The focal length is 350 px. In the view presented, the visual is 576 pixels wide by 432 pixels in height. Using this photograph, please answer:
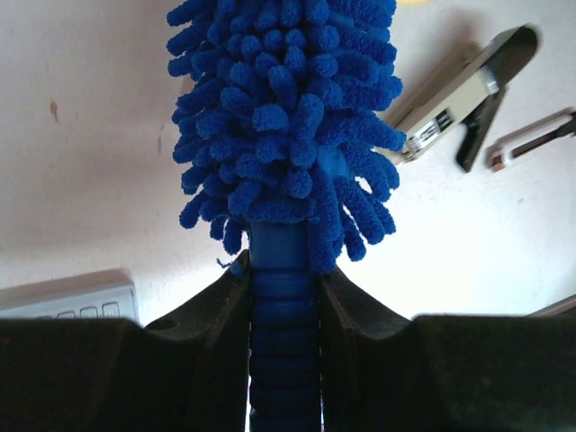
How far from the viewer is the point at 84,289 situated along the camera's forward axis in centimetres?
20.0

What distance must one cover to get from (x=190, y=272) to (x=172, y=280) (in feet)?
0.040

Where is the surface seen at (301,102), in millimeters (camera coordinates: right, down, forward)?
(4, -34, 105)

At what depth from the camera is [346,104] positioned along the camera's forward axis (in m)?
0.110

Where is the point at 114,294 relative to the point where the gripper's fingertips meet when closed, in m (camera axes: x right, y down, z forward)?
(-0.097, 0.027, 0.051)

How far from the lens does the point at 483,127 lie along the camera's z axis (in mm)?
327

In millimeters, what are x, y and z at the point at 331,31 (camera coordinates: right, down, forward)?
(13, -57, 108)

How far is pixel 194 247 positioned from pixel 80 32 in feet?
0.453

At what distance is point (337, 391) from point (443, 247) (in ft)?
0.933

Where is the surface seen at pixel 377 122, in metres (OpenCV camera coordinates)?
(0.029, -0.030, 0.115)

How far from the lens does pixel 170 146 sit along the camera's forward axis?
21.9 centimetres

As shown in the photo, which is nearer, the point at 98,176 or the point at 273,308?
the point at 273,308

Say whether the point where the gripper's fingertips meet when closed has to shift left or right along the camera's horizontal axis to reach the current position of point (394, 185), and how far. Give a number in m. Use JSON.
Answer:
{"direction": "right", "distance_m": 0.041}

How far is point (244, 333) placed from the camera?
9.9cm

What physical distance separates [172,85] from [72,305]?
0.141m

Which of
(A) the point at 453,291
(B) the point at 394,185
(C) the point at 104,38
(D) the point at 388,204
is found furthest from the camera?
(A) the point at 453,291

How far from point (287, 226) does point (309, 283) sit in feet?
0.066

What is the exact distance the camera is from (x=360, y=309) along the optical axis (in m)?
0.086

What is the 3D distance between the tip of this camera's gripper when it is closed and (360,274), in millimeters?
157

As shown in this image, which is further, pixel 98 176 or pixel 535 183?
pixel 535 183

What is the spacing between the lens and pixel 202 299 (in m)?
0.093

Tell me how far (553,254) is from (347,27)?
43.2cm

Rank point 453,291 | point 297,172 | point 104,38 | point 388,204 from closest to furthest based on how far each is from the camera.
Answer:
point 297,172, point 104,38, point 388,204, point 453,291

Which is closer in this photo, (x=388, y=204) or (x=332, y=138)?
(x=332, y=138)

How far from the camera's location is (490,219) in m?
0.358

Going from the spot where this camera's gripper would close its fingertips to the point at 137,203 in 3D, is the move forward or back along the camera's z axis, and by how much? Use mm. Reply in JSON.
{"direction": "forward", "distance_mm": 63}

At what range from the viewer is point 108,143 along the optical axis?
20.4cm
